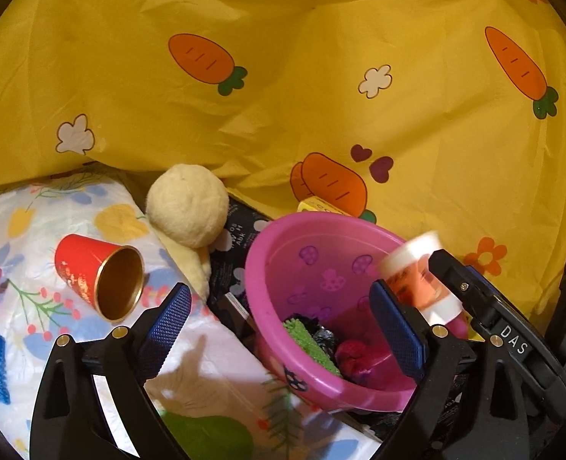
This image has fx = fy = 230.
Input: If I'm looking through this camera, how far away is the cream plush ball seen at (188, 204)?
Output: I'd say 0.316 m.
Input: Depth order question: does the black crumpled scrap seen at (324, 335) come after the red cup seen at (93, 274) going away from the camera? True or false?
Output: true
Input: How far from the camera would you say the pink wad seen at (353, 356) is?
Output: Maybe 0.281 m.
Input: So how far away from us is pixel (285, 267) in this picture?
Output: Approximately 0.279 m.
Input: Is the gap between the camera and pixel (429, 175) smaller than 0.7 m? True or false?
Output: true
